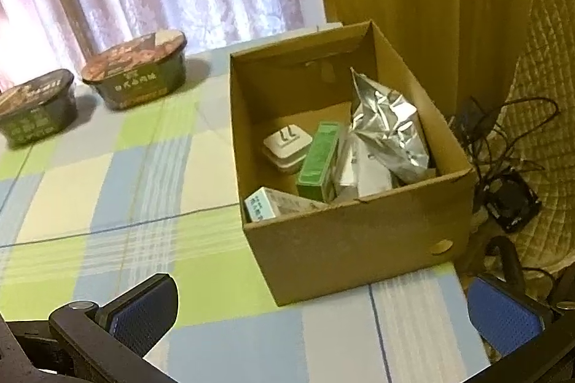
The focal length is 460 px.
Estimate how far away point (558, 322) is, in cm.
7.9
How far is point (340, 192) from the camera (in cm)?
55.5
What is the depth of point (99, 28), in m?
1.631
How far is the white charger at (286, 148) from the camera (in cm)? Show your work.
Real span ~ 6.3 cm
Edge pixels: (272, 163), (304, 131)
Span in pixels = sqrt((304 - 272)**2 + (163 - 131)**2) = 45 px
Distance from the camera = focal length * real span / span in pixels = 460 * 6.3 / 45 = 64.4 cm
